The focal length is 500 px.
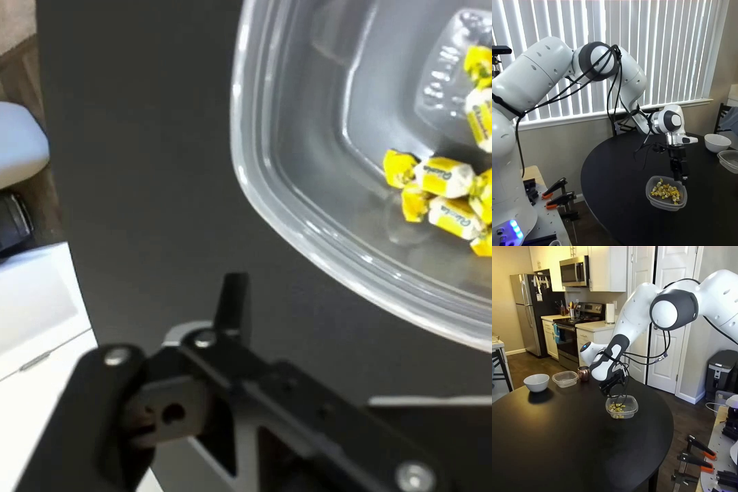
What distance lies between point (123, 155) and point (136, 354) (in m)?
0.258

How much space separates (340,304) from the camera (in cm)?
28.8

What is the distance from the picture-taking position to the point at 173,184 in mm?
332

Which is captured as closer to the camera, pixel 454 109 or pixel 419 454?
pixel 419 454

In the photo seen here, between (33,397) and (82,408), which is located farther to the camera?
(33,397)

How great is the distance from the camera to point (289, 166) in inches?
9.57

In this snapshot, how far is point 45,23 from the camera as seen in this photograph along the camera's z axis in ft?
1.149

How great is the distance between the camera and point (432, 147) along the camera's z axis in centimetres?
22.8

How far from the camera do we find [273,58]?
214 millimetres

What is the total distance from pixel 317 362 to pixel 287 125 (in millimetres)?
154

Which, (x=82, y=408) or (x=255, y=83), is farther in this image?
(x=255, y=83)

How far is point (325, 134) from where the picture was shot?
0.246 metres

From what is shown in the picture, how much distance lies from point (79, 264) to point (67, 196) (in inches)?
2.25

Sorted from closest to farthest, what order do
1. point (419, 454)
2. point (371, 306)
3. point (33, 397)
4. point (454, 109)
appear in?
point (419, 454) → point (454, 109) → point (371, 306) → point (33, 397)

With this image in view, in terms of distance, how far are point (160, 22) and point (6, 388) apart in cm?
146.7

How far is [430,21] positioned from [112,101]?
20.9 centimetres

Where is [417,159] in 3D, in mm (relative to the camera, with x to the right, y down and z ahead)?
(81, -41, 230)

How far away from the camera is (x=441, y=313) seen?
0.220 metres

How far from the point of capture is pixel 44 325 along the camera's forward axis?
163.4 centimetres

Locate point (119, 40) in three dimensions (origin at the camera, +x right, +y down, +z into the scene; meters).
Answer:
(-0.077, -0.126, 0.317)

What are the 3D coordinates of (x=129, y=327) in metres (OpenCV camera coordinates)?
(-0.093, 0.066, 0.416)

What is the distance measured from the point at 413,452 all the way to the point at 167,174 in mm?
281

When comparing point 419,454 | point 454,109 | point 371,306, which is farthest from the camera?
point 371,306
